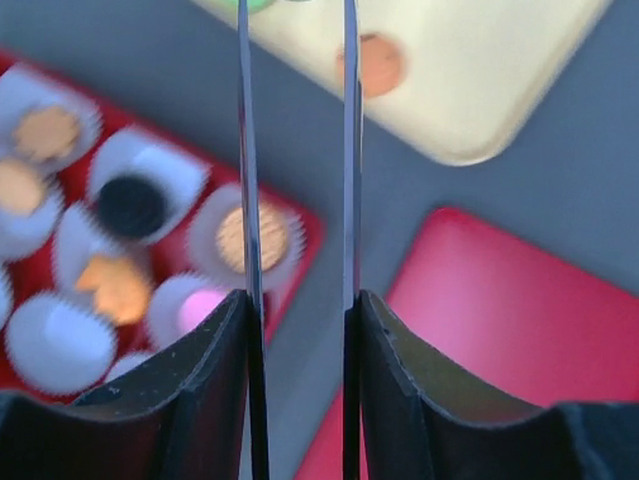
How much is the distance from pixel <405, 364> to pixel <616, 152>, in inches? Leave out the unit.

12.6

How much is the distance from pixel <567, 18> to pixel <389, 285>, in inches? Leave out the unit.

8.5

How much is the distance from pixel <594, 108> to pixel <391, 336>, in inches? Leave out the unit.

12.0

